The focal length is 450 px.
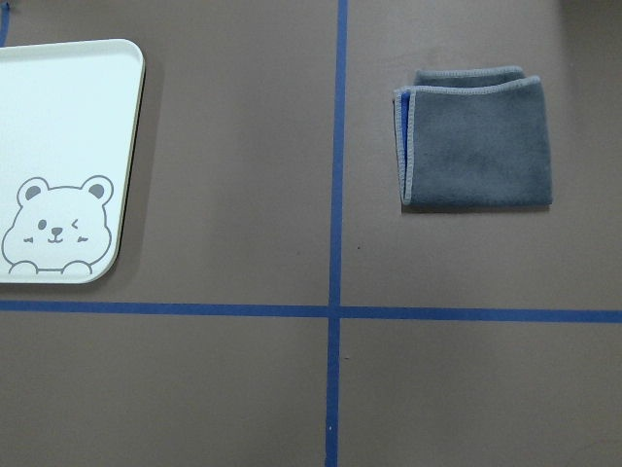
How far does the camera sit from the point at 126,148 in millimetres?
456

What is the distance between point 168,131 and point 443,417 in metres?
0.367

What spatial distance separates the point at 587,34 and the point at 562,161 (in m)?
0.136

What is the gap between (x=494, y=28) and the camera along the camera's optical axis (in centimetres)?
44.2

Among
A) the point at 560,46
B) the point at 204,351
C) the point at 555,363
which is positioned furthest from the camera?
the point at 560,46

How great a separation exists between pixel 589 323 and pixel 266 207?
11.33 inches

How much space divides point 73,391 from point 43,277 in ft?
0.365

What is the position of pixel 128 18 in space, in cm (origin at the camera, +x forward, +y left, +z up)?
(50.4, 20.6, 24.0)

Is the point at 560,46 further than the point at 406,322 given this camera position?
Yes

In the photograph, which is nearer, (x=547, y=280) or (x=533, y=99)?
(x=547, y=280)

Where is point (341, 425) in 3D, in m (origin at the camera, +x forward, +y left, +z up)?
(0.361, -0.024, -0.155)

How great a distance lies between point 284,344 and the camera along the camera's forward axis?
38.4cm

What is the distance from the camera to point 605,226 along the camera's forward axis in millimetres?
377

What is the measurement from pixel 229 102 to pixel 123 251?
18.0 centimetres

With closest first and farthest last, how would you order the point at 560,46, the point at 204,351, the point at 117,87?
the point at 204,351 → the point at 560,46 → the point at 117,87

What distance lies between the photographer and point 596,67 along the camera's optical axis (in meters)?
0.417

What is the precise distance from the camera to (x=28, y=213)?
1.476ft

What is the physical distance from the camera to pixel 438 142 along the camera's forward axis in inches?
15.89

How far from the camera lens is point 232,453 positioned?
366 mm

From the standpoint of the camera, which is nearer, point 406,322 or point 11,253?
point 406,322

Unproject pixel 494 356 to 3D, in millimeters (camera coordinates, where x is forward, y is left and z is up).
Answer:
(361, -146, -100)

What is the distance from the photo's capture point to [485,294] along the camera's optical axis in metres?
0.375

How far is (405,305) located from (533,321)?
0.102m
